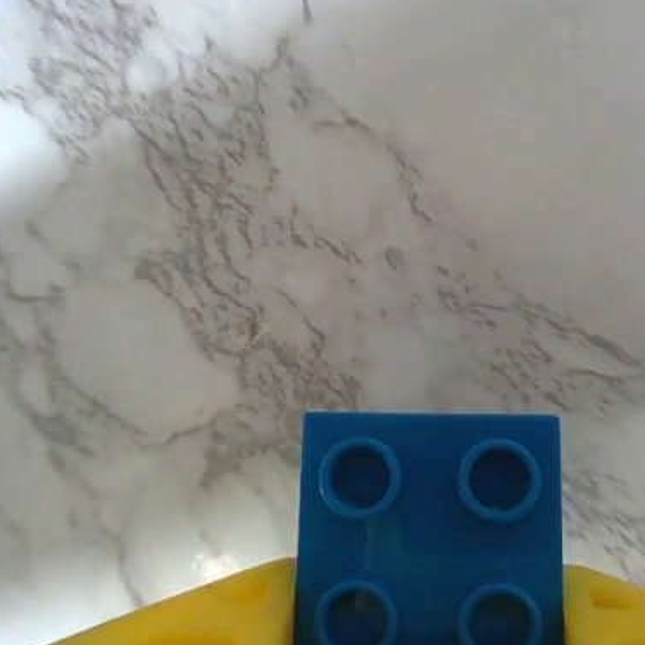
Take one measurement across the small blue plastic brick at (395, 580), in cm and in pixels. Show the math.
Real size ≈ 3.2 cm
Endpoints: (297, 580), (561, 580)
Apparent size = 561 - 297 = 264 px
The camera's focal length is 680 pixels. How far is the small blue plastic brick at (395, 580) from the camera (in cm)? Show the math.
Distance = focal length * real size / apparent size = 680 * 3.2 / 264 = 8.2 cm
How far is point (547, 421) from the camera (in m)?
0.085
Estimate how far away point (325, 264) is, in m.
0.125
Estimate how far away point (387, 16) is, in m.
0.132
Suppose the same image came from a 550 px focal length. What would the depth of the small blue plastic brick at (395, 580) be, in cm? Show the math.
Distance = focal length * real size / apparent size = 550 * 3.2 / 264 = 6.7 cm
